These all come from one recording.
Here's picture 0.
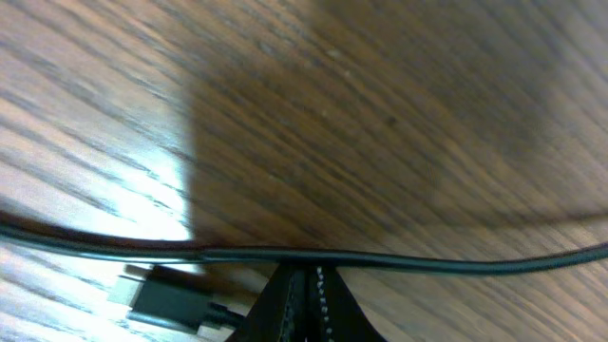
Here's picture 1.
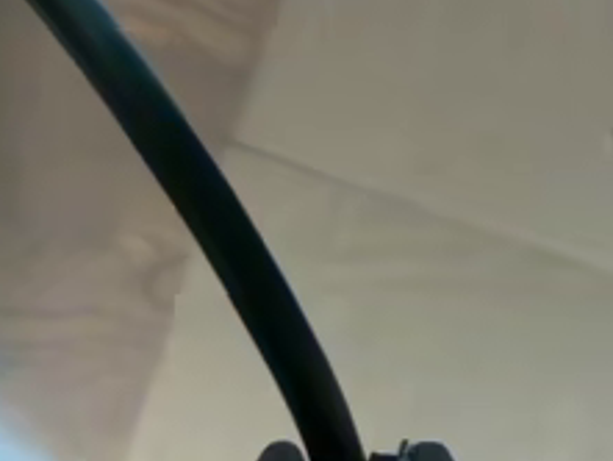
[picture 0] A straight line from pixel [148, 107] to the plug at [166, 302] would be 54 mm long.
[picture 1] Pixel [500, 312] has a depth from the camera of 855 mm.
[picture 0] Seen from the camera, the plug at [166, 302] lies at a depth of 87 mm.
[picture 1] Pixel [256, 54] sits 925 mm from the camera.
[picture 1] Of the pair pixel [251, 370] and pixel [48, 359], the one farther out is pixel [251, 370].
